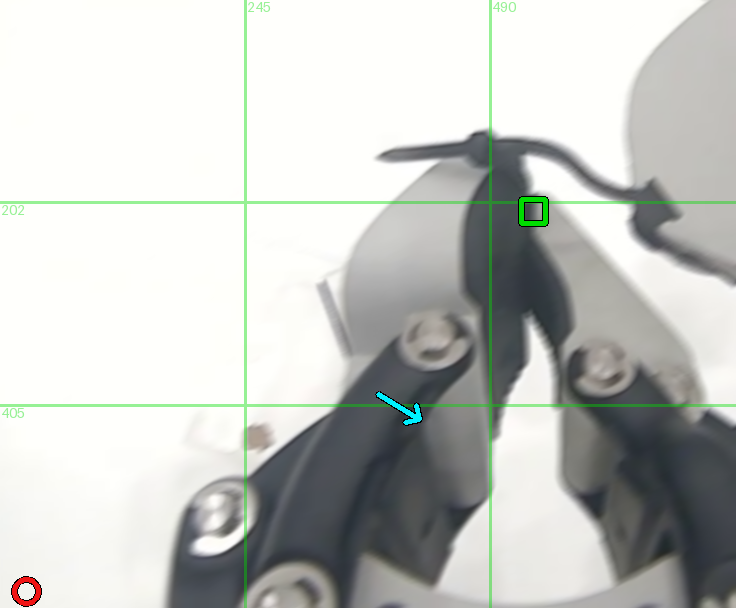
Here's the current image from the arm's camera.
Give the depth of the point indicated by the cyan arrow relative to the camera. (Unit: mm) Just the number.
87
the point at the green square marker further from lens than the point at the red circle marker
No
